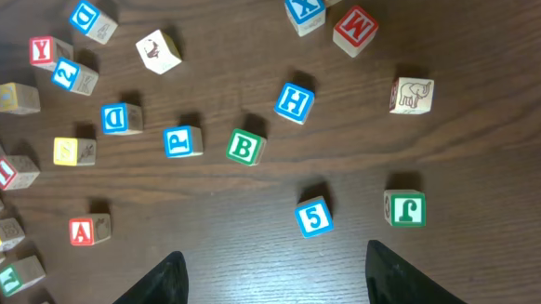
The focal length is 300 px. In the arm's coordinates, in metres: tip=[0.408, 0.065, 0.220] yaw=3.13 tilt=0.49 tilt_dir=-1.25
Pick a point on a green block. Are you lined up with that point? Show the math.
Green block: pixel (246, 143)
Where the gripper would land: (304, 205)
Gap right in the picture ≈ -0.057 m
Gap up in the picture ≈ 0.058 m
Picture right, in the arm's axes = (cos(yaw), sin(yaw)) = (cos(3.13), sin(3.13)) = (-1.000, 0.012)
Picture up, in the arm's axes = (-sin(yaw), cos(yaw)) = (-0.012, -1.000)
Move = gap right · picture right + gap up · picture up = -0.057 · (-1.000, 0.012) + 0.058 · (-0.012, -1.000) = (0.056, -0.059) m
Goal = tip + move = (0.408, 0.065) + (0.056, -0.059) = (0.464, 0.006) m
Distance to move = √(0.056² + (-0.059)²) = 0.081 m
Lined up (within 0.02 m)? 0.081 ≥ 0.02, so no
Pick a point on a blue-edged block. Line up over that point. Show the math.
Blue-edged block: pixel (296, 98)
Where the gripper would land: (304, 205)
Gap right in the picture ≈ -0.008 m
Gap up in the picture ≈ 0.102 m
Picture right, in the arm's axes = (cos(yaw), sin(yaw)) = (cos(3.13), sin(3.13)) = (-1.000, 0.012)
Picture up, in the arm's axes = (-sin(yaw), cos(yaw)) = (-0.012, -1.000)
Move = gap right · picture right + gap up · picture up = -0.008 · (-1.000, 0.012) + 0.102 · (-0.012, -1.000) = (0.007, -0.102) m
Goal = tip + move = (0.408, 0.065) + (0.007, -0.102) = (0.415, -0.037) m
Distance to move = √(0.007² + (-0.102)²) = 0.102 m
Lined up before the move (within 0.02 m)? 0.102 ≥ 0.02, so no
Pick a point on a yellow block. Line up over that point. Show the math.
Yellow block: pixel (64, 144)
Where the gripper would land: (304, 205)
Gap right in the picture ≈ -0.265 m
Gap up in the picture ≈ 0.060 m
Picture right, in the arm's axes = (cos(yaw), sin(yaw)) = (cos(3.13), sin(3.13)) = (-1.000, 0.012)
Picture up, in the arm's axes = (-sin(yaw), cos(yaw)) = (-0.012, -1.000)
Move = gap right · picture right + gap up · picture up = -0.265 · (-1.000, 0.012) + 0.060 · (-0.012, -1.000) = (0.264, -0.063) m
Goal = tip + move = (0.408, 0.065) + (0.264, -0.063) = (0.672, 0.002) m
Distance to move = √(0.264² + (-0.063)²) = 0.271 m
Lined up before the move (within 0.02 m)? 0.271 ≥ 0.02, so no
